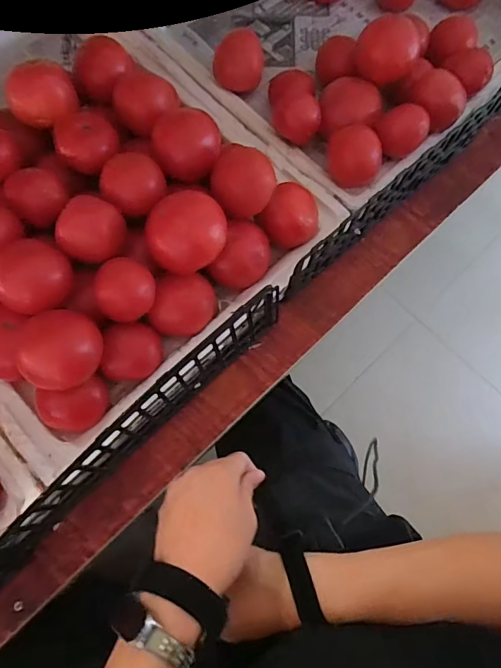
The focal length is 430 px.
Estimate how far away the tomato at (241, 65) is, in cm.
55.6
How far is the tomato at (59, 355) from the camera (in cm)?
42.6
